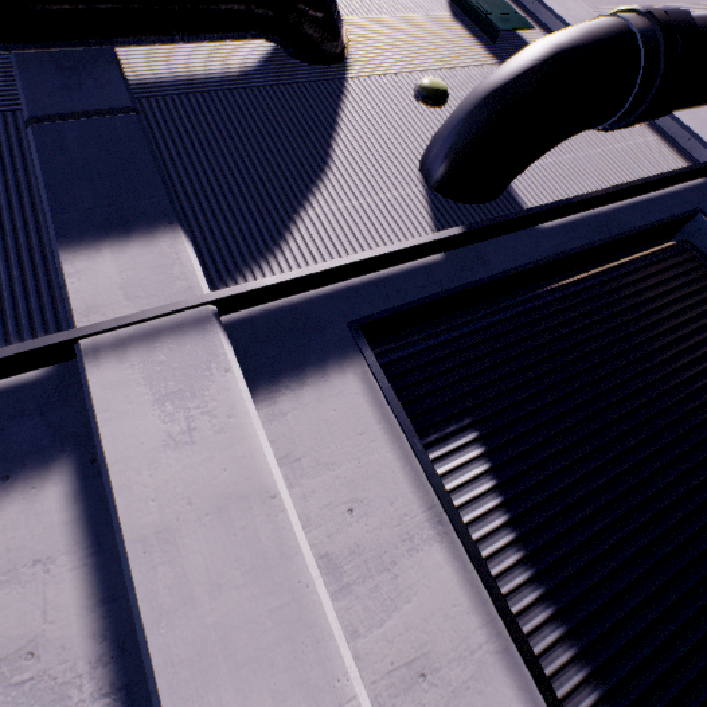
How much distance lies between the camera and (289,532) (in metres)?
2.75

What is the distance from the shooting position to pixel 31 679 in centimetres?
247

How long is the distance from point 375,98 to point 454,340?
3.50 meters

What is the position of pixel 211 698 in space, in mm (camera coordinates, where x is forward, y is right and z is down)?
(2344, -728, 1786)

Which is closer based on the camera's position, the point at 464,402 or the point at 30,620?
the point at 30,620

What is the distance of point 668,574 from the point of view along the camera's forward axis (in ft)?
11.2

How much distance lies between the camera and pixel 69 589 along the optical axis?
2.67 m

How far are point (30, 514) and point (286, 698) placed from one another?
1.91 meters

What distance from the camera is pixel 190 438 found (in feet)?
9.68

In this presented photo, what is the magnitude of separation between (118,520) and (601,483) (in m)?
3.72

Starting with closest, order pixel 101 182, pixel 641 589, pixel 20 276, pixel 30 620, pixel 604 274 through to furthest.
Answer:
1. pixel 30 620
2. pixel 641 589
3. pixel 20 276
4. pixel 101 182
5. pixel 604 274

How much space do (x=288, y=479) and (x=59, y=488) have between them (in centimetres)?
144

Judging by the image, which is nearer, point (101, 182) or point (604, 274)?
point (101, 182)

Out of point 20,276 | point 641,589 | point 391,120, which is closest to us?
point 641,589

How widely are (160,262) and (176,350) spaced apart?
839mm

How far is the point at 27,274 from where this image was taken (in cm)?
361

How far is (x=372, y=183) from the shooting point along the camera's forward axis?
469 centimetres

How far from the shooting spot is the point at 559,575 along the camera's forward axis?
330cm

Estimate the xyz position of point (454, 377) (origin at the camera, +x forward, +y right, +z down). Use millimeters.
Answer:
(4006, 965, 214)

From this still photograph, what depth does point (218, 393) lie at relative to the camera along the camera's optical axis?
3123 mm

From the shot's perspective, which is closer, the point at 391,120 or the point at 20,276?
the point at 20,276

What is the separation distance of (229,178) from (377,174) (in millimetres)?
1591

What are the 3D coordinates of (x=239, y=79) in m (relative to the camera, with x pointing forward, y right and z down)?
(5.24, -1.37, -3.35)
